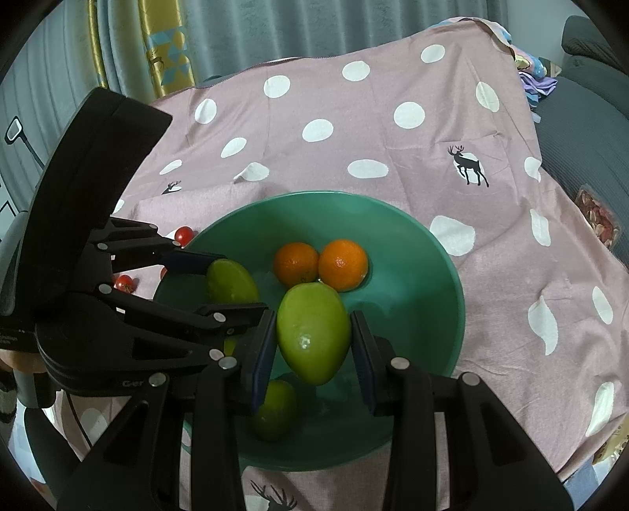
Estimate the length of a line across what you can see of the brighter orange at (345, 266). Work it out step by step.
True size ≈ 4.3 cm
Opposite edges: (322, 251), (363, 278)
Size in pixels = √((363 − 322)² + (278 − 251)²) = 49 px
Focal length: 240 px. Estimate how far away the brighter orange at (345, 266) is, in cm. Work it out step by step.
Depth = focal length × true size ÷ size in pixels = 240 × 4.3 ÷ 49 = 21.1 cm
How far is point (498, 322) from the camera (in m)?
0.175
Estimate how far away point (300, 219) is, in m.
0.222
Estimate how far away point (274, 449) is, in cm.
10.5
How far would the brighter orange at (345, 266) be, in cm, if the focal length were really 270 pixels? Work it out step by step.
Depth = focal length × true size ÷ size in pixels = 270 × 4.3 ÷ 49 = 23.7 cm
